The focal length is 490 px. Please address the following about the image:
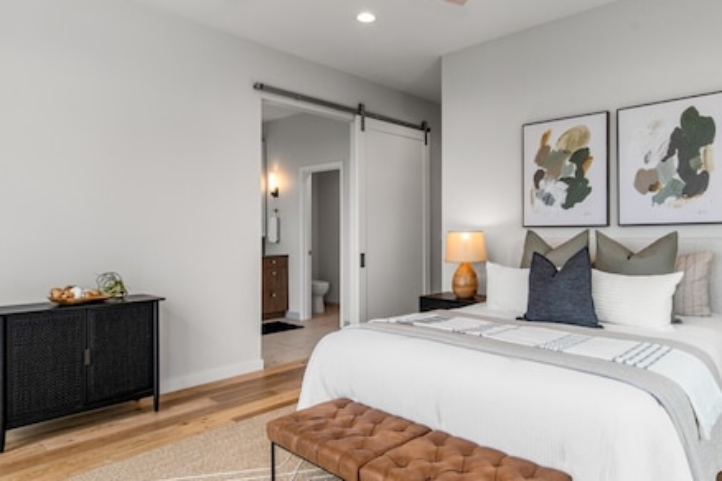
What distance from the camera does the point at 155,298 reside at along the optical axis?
347 centimetres

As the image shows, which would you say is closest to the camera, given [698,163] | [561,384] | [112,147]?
[561,384]

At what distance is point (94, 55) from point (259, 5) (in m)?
1.17

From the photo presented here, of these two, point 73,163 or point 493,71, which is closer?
point 73,163

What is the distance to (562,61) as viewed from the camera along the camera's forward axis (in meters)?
3.68

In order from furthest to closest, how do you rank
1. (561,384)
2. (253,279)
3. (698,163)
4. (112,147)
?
(253,279) > (112,147) > (698,163) > (561,384)

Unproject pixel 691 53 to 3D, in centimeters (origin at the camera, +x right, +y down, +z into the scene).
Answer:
(220, -124, 302)

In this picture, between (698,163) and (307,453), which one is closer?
(307,453)

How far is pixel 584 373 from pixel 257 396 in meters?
2.69

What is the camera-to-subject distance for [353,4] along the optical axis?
3.56 metres

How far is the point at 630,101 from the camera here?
3320mm

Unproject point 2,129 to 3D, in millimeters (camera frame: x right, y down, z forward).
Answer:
(-2150, -681, 3205)

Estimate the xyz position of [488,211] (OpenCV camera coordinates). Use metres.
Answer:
(1.13, -0.26, 4.21)

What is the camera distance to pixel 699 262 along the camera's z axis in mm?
2824

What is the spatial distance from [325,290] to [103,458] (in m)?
4.85

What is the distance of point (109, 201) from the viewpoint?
3.63 m

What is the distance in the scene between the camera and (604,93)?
3464 mm

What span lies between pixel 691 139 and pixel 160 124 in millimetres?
3768

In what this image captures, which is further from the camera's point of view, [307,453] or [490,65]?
[490,65]

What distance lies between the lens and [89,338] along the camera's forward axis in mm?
3229

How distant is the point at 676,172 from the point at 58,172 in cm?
407

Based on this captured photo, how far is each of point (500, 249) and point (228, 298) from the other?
234 cm

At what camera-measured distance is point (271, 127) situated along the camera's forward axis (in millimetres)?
7557
